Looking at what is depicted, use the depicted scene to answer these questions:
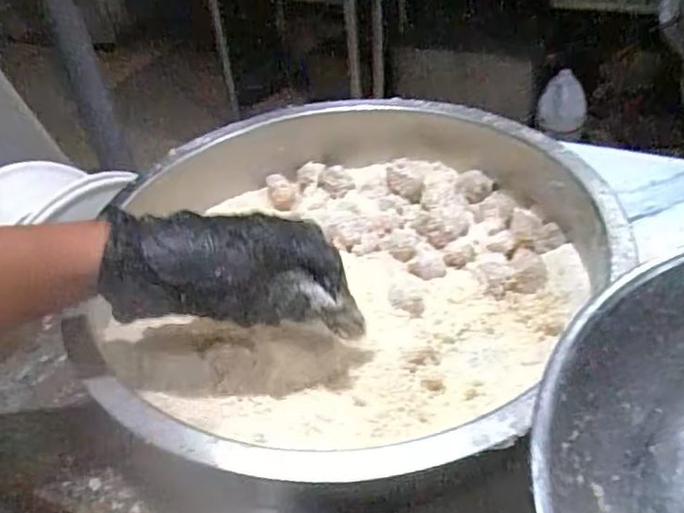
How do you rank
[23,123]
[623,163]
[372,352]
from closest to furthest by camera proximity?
[372,352] < [623,163] < [23,123]

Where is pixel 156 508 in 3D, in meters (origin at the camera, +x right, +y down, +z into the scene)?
(-0.114, 0.154, 0.382)

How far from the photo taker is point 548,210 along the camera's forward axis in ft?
1.740

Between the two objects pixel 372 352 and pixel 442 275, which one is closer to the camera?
pixel 372 352

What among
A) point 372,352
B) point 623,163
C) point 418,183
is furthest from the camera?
point 623,163

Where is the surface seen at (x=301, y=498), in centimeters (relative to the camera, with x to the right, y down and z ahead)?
(-2.5, 14.6, 38.0)

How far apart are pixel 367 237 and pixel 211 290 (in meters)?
0.209

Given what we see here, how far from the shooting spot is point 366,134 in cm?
60.2

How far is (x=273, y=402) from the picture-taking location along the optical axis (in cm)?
38.1

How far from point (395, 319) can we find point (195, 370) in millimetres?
146

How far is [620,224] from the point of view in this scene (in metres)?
0.434

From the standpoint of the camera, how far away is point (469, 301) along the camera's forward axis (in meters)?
0.478

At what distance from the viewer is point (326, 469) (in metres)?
0.312

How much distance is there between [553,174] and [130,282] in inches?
13.16

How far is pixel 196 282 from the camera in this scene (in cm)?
33.8

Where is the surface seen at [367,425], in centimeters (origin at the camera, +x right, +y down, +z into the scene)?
(1.5, 10.1, 38.2)

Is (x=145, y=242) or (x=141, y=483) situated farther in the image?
(x=141, y=483)

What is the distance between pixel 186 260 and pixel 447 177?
31.2 cm

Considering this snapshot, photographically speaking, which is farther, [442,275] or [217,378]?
[442,275]

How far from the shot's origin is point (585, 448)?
1.042 ft

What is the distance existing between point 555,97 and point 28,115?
1.801m

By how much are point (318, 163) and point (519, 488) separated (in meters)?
0.359

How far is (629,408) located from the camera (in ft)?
1.132
